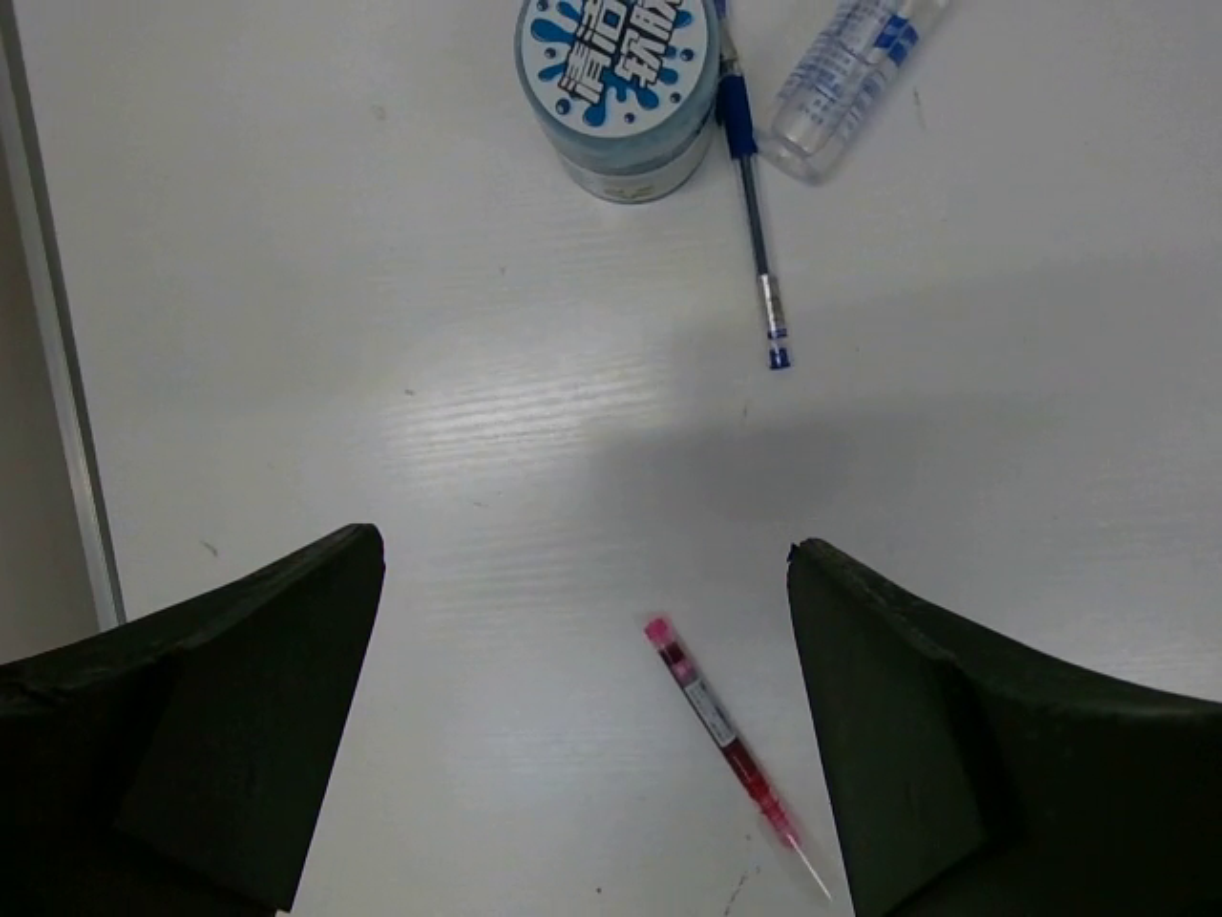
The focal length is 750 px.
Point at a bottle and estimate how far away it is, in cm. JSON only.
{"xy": [854, 58], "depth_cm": 27.4}
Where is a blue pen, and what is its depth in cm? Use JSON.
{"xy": [732, 90], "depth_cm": 28.7}
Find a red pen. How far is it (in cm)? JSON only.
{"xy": [659, 631], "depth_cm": 31.2}
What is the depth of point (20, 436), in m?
0.337
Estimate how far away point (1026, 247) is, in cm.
28.8
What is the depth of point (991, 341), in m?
0.292
